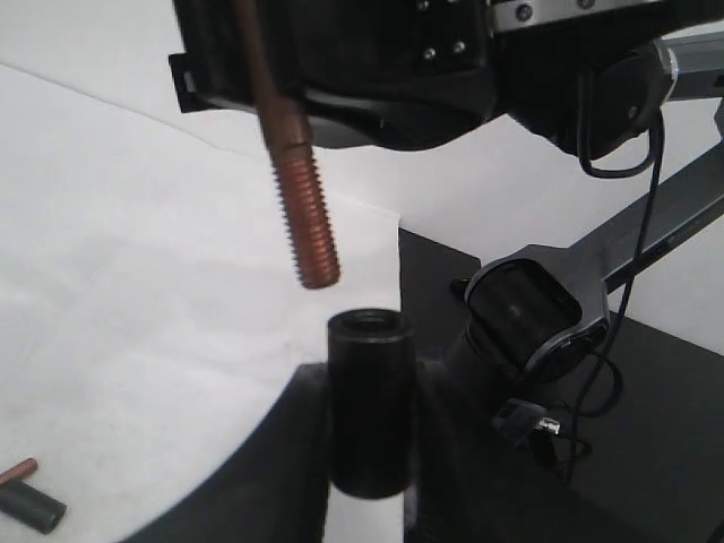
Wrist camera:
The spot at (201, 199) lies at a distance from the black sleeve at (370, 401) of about 56.6 cm.
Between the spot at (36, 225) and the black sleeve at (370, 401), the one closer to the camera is the black sleeve at (370, 401).
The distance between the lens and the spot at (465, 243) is 75.9 cm.
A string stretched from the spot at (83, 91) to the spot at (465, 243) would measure 52.7 cm.
